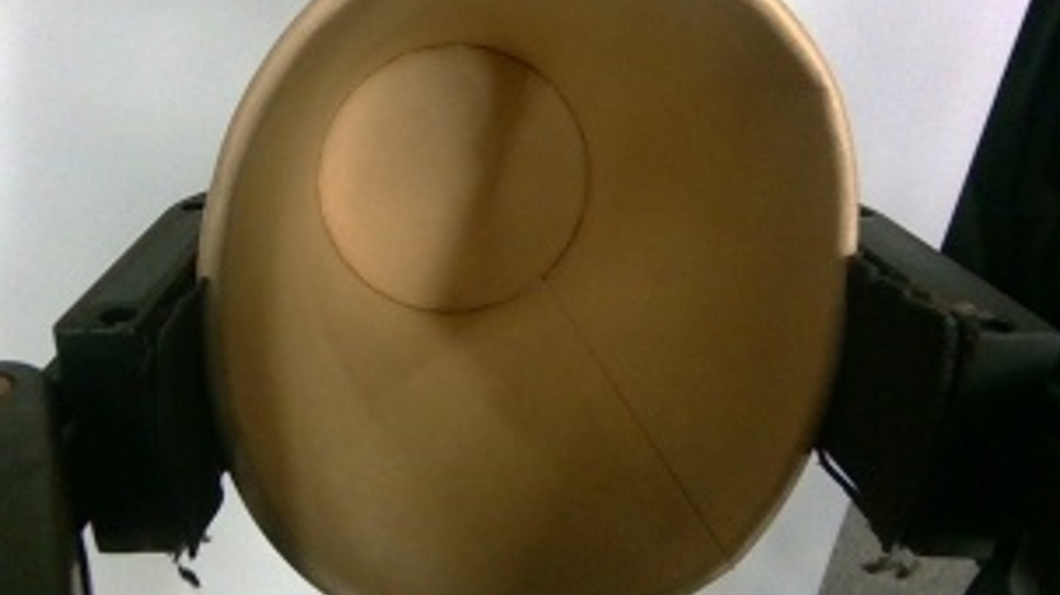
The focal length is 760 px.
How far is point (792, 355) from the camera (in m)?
0.085
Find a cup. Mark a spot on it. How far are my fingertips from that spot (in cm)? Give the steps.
Where the fingertips would meet: pixel (509, 260), depth: about 11.4 cm
Cup: pixel (526, 264), depth: about 15.6 cm
Forward = object depth - fingertip depth = 15.6 - 11.4 = 4.2 cm
Right of the fingertips: about 0.7 cm
Down from the fingertips: about 0.3 cm
Total distance = sqrt(forward^2 + right^2 + down^2) = sqrt(4.2^2 + 0.7^2 + 0.3^2) = 4.3 cm
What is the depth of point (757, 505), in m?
0.081
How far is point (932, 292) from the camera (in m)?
0.071
